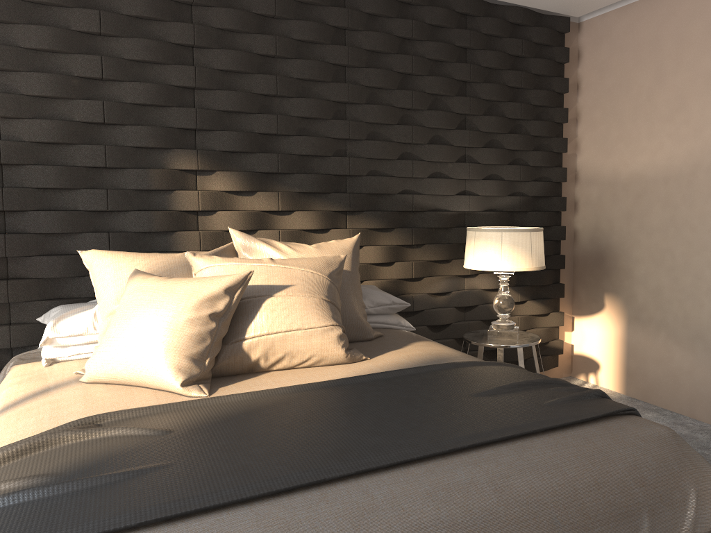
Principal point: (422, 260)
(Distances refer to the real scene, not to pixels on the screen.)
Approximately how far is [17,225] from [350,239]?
1.45 meters

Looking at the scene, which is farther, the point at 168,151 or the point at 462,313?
the point at 462,313

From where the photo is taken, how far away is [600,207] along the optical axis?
4.12 m

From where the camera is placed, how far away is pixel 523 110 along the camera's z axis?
394cm

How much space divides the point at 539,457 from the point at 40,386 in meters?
1.71

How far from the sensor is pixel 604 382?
4155mm

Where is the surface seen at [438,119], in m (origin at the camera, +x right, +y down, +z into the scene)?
(0.09, -0.84, 3.63)

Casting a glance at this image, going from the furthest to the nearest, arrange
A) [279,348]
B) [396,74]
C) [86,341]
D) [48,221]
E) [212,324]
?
[396,74] > [48,221] > [86,341] > [279,348] > [212,324]

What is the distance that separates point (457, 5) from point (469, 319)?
1.93 metres

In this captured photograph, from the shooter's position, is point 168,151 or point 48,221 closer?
point 48,221

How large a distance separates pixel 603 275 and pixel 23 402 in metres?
3.33

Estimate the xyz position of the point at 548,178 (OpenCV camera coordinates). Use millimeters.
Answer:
(853, -557, 4126)

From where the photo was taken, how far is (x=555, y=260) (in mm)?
4191

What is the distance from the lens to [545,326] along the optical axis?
4.21 m

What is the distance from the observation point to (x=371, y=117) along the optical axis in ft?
11.3

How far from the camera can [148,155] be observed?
2910 millimetres

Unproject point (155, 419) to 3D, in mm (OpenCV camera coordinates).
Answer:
(-726, 432, 1657)

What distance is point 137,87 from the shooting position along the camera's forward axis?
2834 millimetres

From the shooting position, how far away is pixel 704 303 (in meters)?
3.45

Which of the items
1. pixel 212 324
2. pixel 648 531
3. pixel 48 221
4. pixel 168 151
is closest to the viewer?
pixel 648 531

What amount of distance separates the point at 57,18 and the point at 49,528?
2.37 metres

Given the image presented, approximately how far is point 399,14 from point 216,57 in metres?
1.09
